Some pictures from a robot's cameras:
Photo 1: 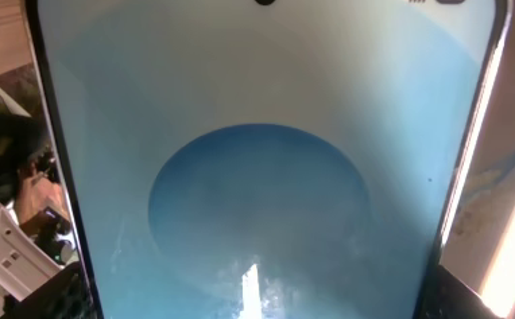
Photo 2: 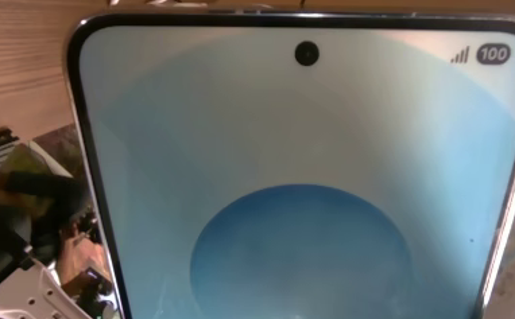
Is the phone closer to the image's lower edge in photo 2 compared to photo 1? yes
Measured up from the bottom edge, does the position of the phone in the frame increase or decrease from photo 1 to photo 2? decrease
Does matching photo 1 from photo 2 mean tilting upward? no
